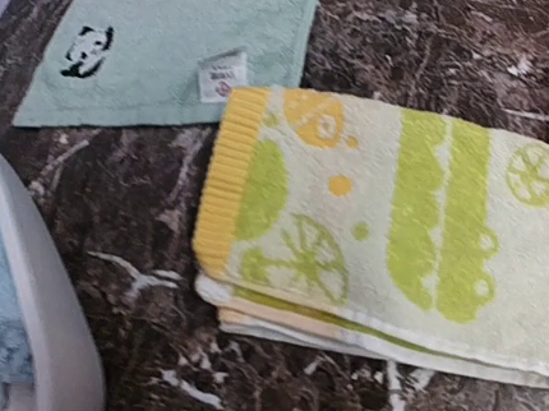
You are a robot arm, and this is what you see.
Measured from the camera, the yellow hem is 0.209 meters away.
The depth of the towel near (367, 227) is 0.198 meters.
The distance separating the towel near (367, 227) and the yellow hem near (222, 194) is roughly 0.071 meters.
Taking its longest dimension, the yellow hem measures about 0.094 meters.
